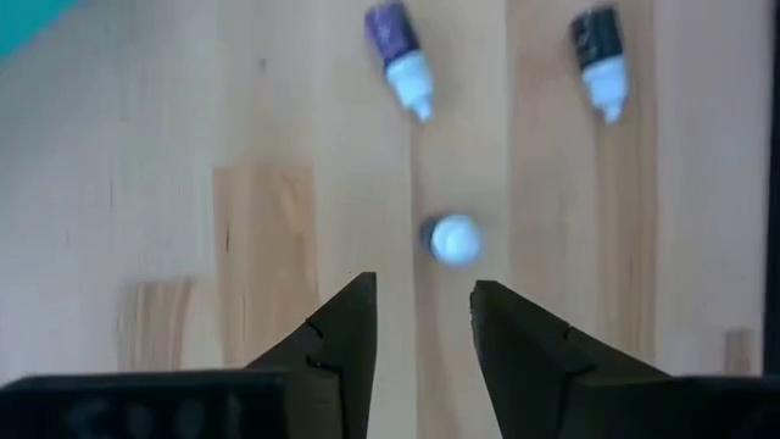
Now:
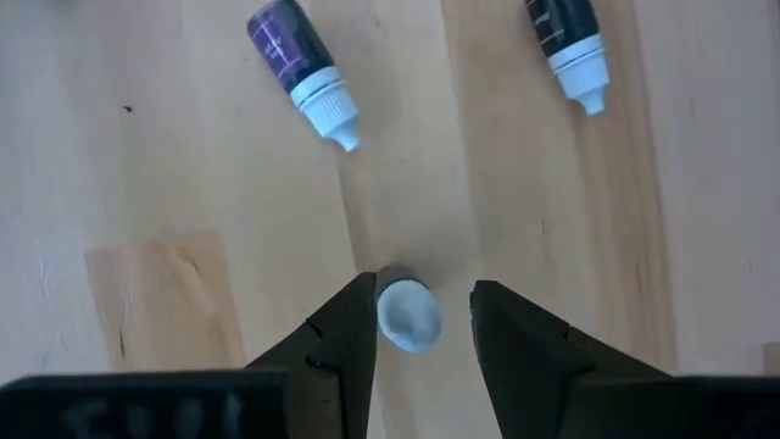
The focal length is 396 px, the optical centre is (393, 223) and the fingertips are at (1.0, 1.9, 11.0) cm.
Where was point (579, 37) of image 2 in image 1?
[607, 54]
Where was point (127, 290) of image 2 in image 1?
[238, 201]
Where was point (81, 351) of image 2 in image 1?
[196, 243]
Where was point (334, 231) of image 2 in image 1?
[401, 179]
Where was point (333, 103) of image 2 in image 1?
[417, 80]
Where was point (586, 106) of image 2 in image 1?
[606, 114]
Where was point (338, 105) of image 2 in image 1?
[420, 82]
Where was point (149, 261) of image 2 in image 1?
[258, 180]
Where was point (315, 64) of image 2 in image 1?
[408, 47]
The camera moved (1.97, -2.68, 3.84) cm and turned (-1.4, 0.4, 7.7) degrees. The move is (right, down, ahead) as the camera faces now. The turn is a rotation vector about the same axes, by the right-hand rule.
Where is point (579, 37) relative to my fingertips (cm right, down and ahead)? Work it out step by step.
In image 1: (607, 54)
Lens distortion: small, but there's too little parallax to triangulate reliably
Estimated depth ≈ 13.0 cm
Right of the camera = (x - centre x) × depth / focal length = (579 - 393) × 13.0 / 396 = 6.1 cm
Down from the camera = (y - centre y) × depth / focal length = (37 - 223) × 13.0 / 396 = -6.1 cm
From the fingertips = (right, down, depth) - fingertips = (6.1, -6.1, 13.0) - (1.0, 1.9, 11.0) = (5.1, -8.0, 2.0) cm
Between the fingers? no
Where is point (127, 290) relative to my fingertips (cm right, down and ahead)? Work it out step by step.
In image 1: (238, 201)
Lens distortion: small
Corrected for the turn = (238, 201) rotated by (1.4, -0.4, -7.7) degrees = (232, 212)
Parallax in x = 232 - 127 = 105 px
Pixels from centre = 232 - 393 = -161 px
Depth = (focal length × move right - pixels from centre × move ahead) / parallax = (396 × 1.97 - (-161) × 3.84) / 105 = (780.12 - (-618.24)) / 105 = 1398.36 / 105 = 13.3 cm
Right of the camera = (x - centre x) × depth / focal length = (127 - 393) × 13.3 / 396 = -8.9 cm
Down from the camera = (y - centre y) × depth / focal length = (290 - 223) × 13.3 / 396 = 2.3 cm
From the fingertips = (right, down, depth) - fingertips = (-8.9, 2.3, 13.3) - (1.0, 1.9, 11.0) = (-9.9, 0.4, 2.3) cm
Between the fingers? no
